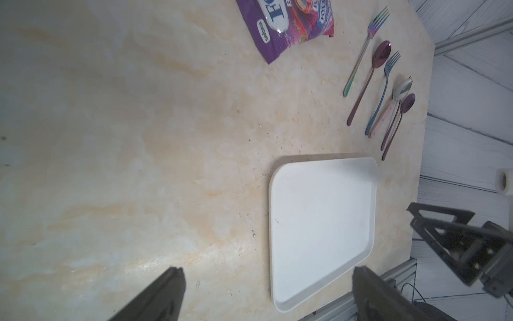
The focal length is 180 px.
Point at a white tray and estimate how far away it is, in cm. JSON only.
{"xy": [321, 193], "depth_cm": 32.7}
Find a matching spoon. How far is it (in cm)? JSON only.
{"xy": [401, 89], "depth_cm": 46.1}
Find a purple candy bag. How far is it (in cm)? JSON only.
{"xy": [284, 23], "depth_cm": 21.7}
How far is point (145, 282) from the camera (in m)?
0.181
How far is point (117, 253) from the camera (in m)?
0.167
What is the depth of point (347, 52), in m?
0.343
